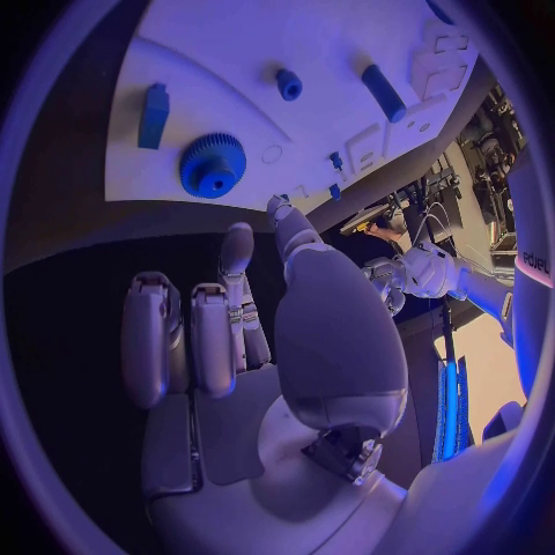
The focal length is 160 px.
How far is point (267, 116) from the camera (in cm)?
9.0
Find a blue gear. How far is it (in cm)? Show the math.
Position in the image: (211, 167)
Edges: (213, 134), (213, 198)
Span in the image = 198 − 134 = 64 px
Actual span ≈ 4.5 cm
Depth = focal length × actual span / span in the image = 160 × 4.5 / 64 = 11.2 cm
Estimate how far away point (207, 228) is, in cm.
24.7
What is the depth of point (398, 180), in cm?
39.1
